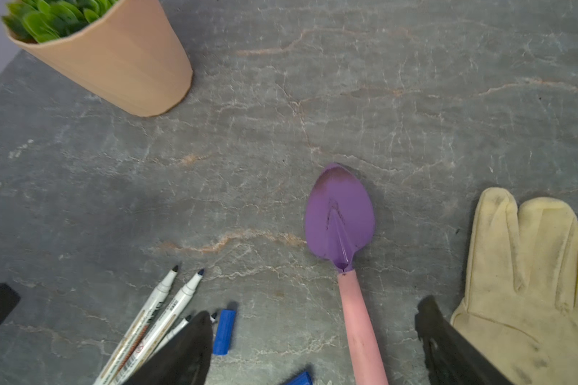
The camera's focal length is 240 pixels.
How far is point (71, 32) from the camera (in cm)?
23.2
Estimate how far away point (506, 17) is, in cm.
32.1
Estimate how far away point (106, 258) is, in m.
0.27
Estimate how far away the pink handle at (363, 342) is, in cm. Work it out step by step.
True size ≈ 2.2 cm
Edges: (348, 346), (376, 339)
Size in the image = √((376 − 348)² + (346 − 339)²) = 29 px
Depth = focal length × true size / size in the image = 240 × 2.2 / 29 = 18.2 cm
